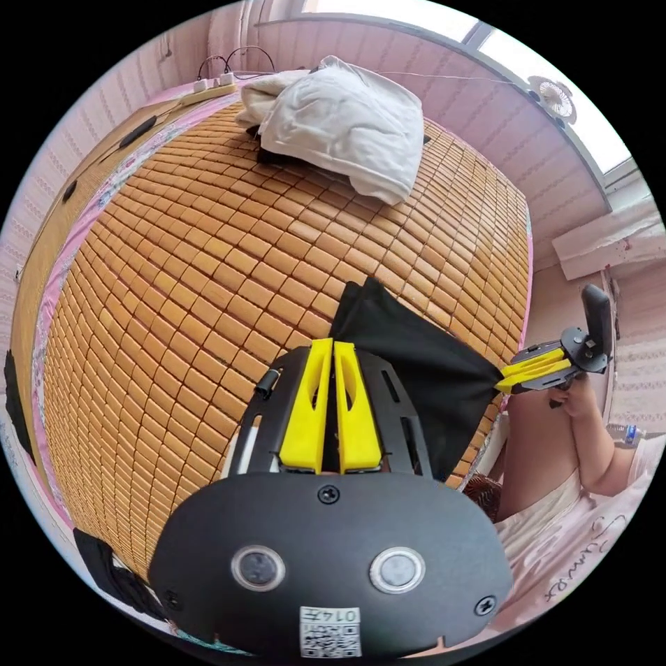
Tell me how far into the scene the point at x=242, y=338 sits, measured from the camera. Answer in centimetres. That's 21.0 cm.
From this vantage point, how far off is the point at x=373, y=449? Answer in centimetres. I'd say 6.3 cm.
How far is the point at x=223, y=336 from me, looking through this camera? Answer in centimetres. It's about 20.8 cm away.
Quick one: depth of the point at x=361, y=182? Answer in centimetres. Maybe 22.2 cm.
Could you work out the distance between the point at x=361, y=182 and the point at x=373, y=449? Answer in centimetres. That's roughly 29.6 cm.
